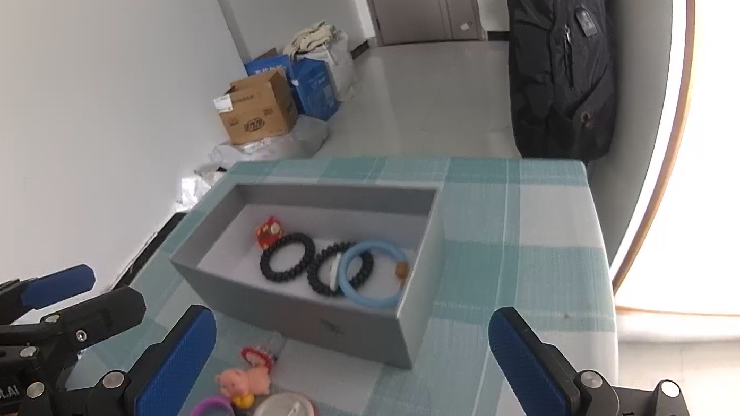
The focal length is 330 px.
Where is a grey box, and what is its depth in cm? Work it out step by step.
Position in the image: (217, 260)
Endpoints: (288, 336), (326, 184)
Size in the image = √((326 − 288)² + (336 − 184)²) = 157 px
True size ≈ 11.4 cm
Depth = focal length × true size / size in the image = 330 × 11.4 / 157 = 24.0 cm
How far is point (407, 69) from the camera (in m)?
1.85
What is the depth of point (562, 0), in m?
0.28
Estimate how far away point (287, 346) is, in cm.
21.4
